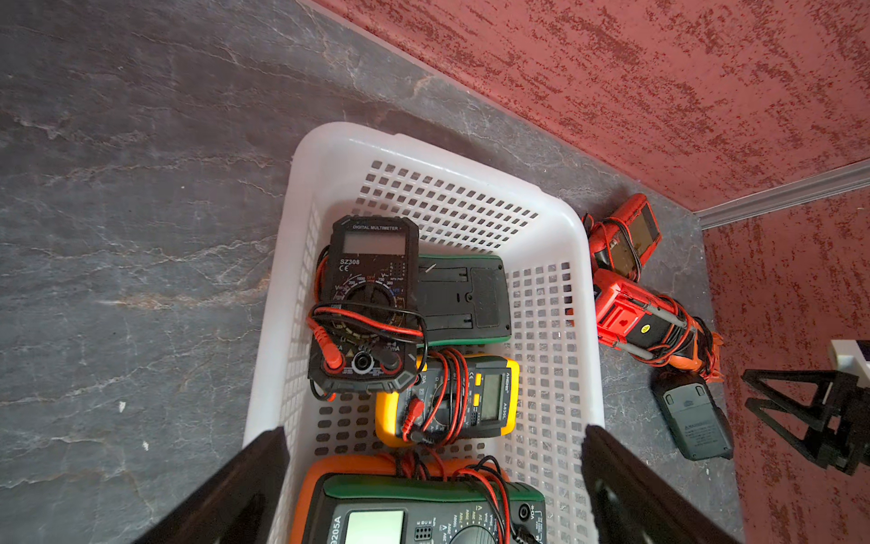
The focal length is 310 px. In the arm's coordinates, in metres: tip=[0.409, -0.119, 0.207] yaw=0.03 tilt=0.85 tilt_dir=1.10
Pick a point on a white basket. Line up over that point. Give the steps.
White basket: at (360, 171)
Going straight down, the gripper lands at: (324, 386)
Offset right in the image ~ -0.001 m
Offset up in the image ~ 0.145 m
Image right, in the arm's axes = (cos(yaw), sin(yaw)) = (cos(0.03), sin(0.03)) = (1.000, 0.030)
Image up, in the arm's axes = (-sin(yaw), cos(yaw)) = (-0.030, 1.000)
Move = offset right * image right + offset up * image up = -0.001 * (1.000, 0.030) + 0.145 * (-0.030, 1.000) = (-0.005, 0.145) m
Target = tip + move = (0.409, -0.119) + (-0.005, 0.145) = (0.404, 0.026) m
Distance to move = sqrt((-0.005)**2 + 0.145**2) = 0.145 m
Lined up to begin with (within 0.02 m)? 0.145 >= 0.02, so no
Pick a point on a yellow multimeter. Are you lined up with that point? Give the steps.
Yellow multimeter: at (494, 372)
Going straight down, the gripper lands at: (324, 386)
Offset right in the image ~ 0.143 m
Offset up in the image ~ 0.008 m
Image right, in the arm's axes = (cos(yaw), sin(yaw)) = (cos(0.03), sin(0.03)) = (1.000, 0.030)
Image up, in the arm's axes = (-sin(yaw), cos(yaw)) = (-0.030, 1.000)
Move = offset right * image right + offset up * image up = 0.143 * (1.000, 0.030) + 0.008 * (-0.030, 1.000) = (0.143, 0.012) m
Target = tip + move = (0.409, -0.119) + (0.143, 0.012) = (0.552, -0.107) m
Distance to move = sqrt(0.143**2 + 0.012**2) = 0.144 m
Lined up (within 0.02 m)? 0.144 >= 0.02, so no
